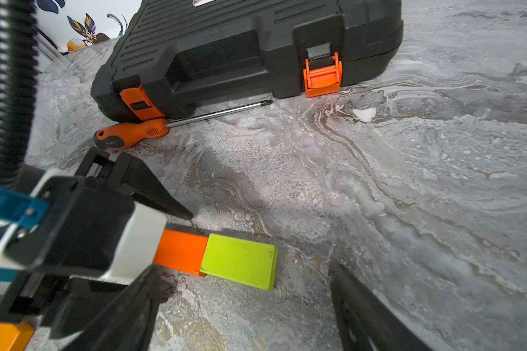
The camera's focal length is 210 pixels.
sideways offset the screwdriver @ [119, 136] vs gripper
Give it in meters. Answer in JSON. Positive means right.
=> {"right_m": -0.18}
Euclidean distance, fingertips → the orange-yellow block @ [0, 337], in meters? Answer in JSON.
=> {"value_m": 0.29}
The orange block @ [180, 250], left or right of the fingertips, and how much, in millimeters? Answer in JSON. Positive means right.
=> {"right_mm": -60}
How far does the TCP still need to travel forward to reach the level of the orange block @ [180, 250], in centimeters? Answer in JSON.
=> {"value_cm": 7}
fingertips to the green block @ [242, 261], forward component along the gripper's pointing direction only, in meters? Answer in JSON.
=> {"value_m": 0.05}
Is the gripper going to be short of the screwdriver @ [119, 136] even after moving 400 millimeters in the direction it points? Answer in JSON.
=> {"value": false}
